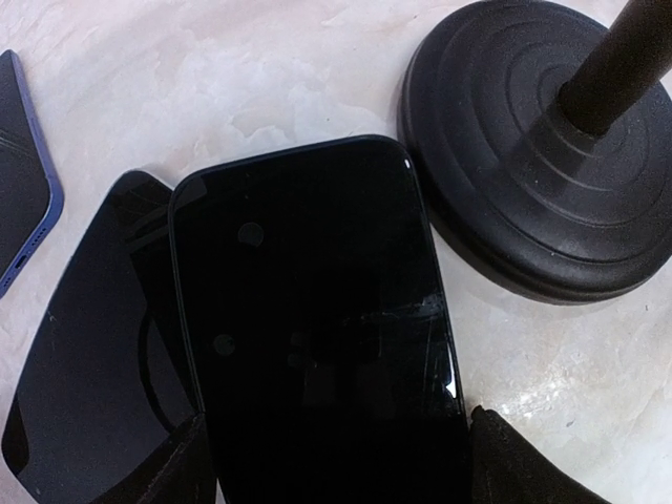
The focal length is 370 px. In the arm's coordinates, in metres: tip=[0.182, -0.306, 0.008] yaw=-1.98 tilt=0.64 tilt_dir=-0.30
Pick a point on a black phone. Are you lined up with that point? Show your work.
Black phone: at (315, 314)
Where the gripper would land if it went straight down: (341, 435)
Gap right in the image ~ -0.005 m
Gap up in the image ~ 0.035 m
Image right, in the arm's axes = (cos(yaw), sin(yaw)) = (cos(-1.98), sin(-1.98)) = (-0.398, -0.917)
Image up, in the arm's axes = (-sin(yaw), cos(yaw)) = (0.917, -0.398)
Move = gap right * image right + gap up * image up = -0.005 * (-0.398, -0.917) + 0.035 * (0.917, -0.398) = (0.034, -0.009) m
Goal = tip + move = (0.182, -0.306) + (0.034, -0.009) = (0.216, -0.315) m
Distance to move = sqrt(0.034**2 + (-0.009)**2) = 0.035 m
Lined up (within 0.02 m)? 0.035 >= 0.02, so no
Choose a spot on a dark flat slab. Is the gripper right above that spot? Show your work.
Dark flat slab: at (88, 366)
Where the gripper would land if it went straight down: (341, 435)
Gap right in the image ~ -0.084 m
Gap up in the image ~ 0.015 m
Image right, in the arm's axes = (cos(yaw), sin(yaw)) = (cos(-1.98), sin(-1.98)) = (-0.398, -0.917)
Image up, in the arm's axes = (-sin(yaw), cos(yaw)) = (0.917, -0.398)
Move = gap right * image right + gap up * image up = -0.084 * (-0.398, -0.917) + 0.015 * (0.917, -0.398) = (0.047, 0.071) m
Goal = tip + move = (0.182, -0.306) + (0.047, 0.071) = (0.229, -0.235) m
Distance to move = sqrt(0.047**2 + 0.071**2) = 0.085 m
Lined up (within 0.02 m)? 0.085 >= 0.02, so no
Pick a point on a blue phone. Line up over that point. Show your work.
Blue phone: at (21, 189)
Where the gripper would land if it went straight down: (341, 435)
Gap right in the image ~ -0.138 m
Gap up in the image ~ 0.084 m
Image right, in the arm's axes = (cos(yaw), sin(yaw)) = (cos(-1.98), sin(-1.98)) = (-0.398, -0.917)
Image up, in the arm's axes = (-sin(yaw), cos(yaw)) = (0.917, -0.398)
Move = gap right * image right + gap up * image up = -0.138 * (-0.398, -0.917) + 0.084 * (0.917, -0.398) = (0.132, 0.093) m
Goal = tip + move = (0.182, -0.306) + (0.132, 0.093) = (0.314, -0.213) m
Distance to move = sqrt(0.132**2 + 0.093**2) = 0.161 m
Lined up before moving (within 0.02 m)? 0.161 >= 0.02, so no
